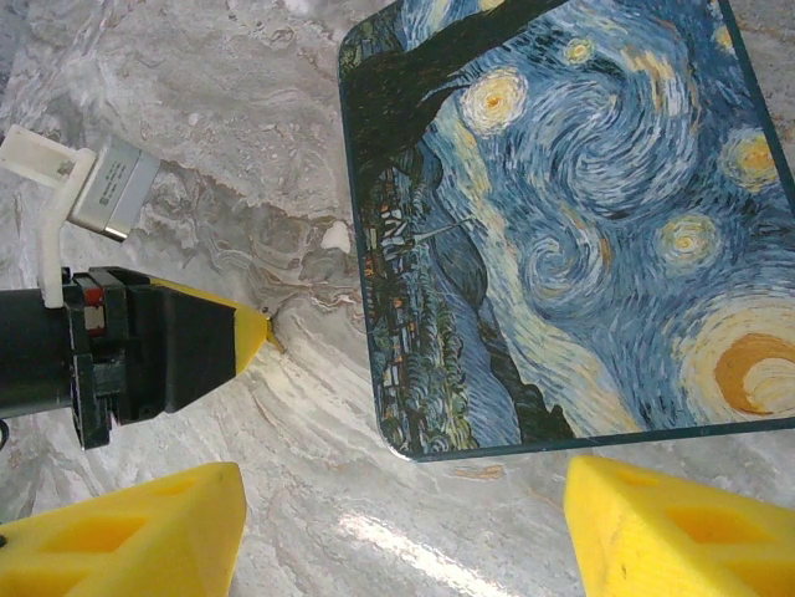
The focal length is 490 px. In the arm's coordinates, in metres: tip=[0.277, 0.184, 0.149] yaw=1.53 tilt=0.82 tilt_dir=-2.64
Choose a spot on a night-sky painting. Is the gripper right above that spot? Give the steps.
Night-sky painting: at (573, 180)
Going straight down, the gripper lands at: (501, 457)
Error right in the image: about 0.029 m
Error up in the image: about 0.080 m
Image right, in the arm's axes = (cos(yaw), sin(yaw)) = (cos(1.53), sin(1.53)) = (0.041, 0.999)
Image up, in the arm's axes = (-sin(yaw), cos(yaw)) = (-0.999, 0.041)
Move = error right * image right + error up * image up = 0.029 * (0.041, 0.999) + 0.080 * (-0.999, 0.041) = (-0.079, 0.032) m
New position = tip + move = (0.277, 0.184) + (-0.079, 0.032) = (0.198, 0.216) m
Distance to move = sqrt((-0.079)^2 + 0.032^2) = 0.085 m
Lined up (within 0.02 m)? 0.085 >= 0.02, so no
